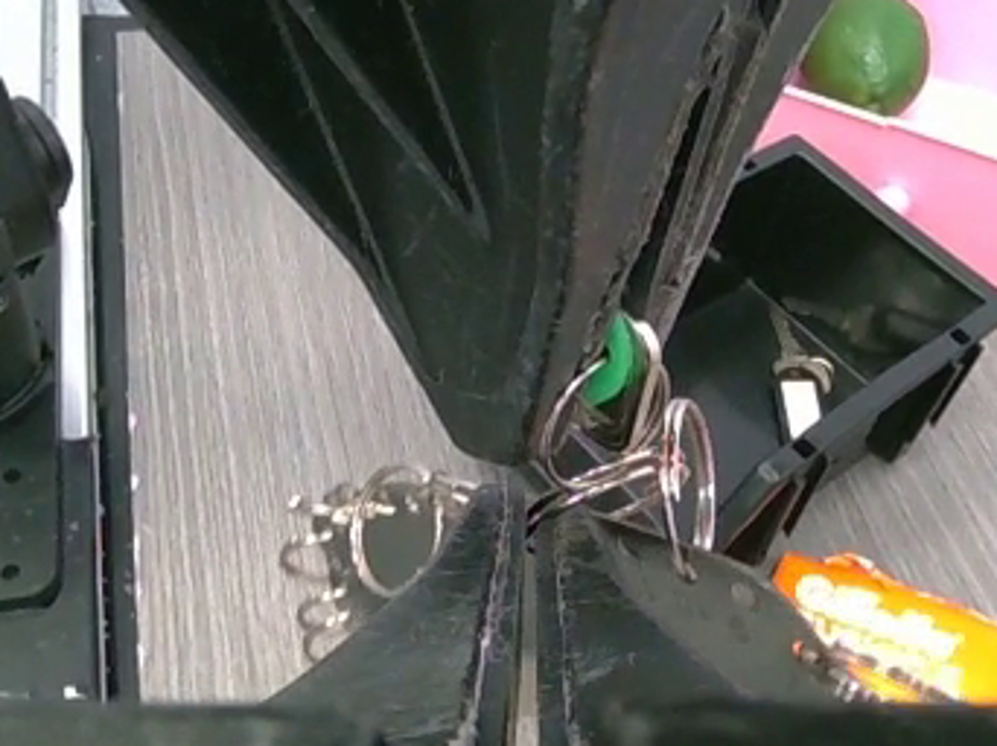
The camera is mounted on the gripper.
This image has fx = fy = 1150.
> If someone accidentally deleted half the image and the part of the black bin @ (814, 257) vanished, which half went, right or left?
right
> Where should a robot be, left or right of the black bin @ (814, 257), to push it away from the side edge of the picture it's nearest?
right
